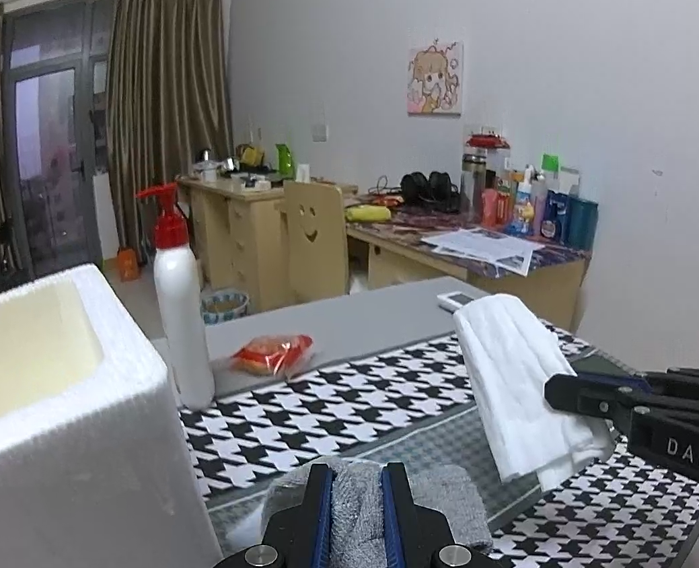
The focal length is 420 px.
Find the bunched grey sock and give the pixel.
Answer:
(440, 500)

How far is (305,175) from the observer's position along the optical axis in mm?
1958

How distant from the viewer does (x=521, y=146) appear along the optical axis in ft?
4.072

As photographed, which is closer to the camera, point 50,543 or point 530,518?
point 50,543

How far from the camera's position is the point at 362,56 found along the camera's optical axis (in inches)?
71.69

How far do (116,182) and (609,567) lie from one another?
382.5 centimetres

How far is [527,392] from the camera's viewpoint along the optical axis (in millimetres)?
205

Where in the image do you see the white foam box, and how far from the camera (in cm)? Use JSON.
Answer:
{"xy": [17, 453], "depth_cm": 8.1}

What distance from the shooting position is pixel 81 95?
2.842m

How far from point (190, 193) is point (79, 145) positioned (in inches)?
53.29

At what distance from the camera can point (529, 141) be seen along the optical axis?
121.1 cm

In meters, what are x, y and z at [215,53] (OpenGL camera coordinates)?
(-1.186, 2.162, -3.226)

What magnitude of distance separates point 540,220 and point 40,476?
4.117 ft

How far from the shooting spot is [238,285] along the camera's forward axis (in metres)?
2.181

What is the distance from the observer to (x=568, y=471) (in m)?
0.174

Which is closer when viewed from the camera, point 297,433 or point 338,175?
point 297,433

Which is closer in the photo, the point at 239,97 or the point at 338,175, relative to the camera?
the point at 338,175

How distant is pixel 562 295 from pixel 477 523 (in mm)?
1120

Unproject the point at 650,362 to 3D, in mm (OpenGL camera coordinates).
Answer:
(869, -179, -950)
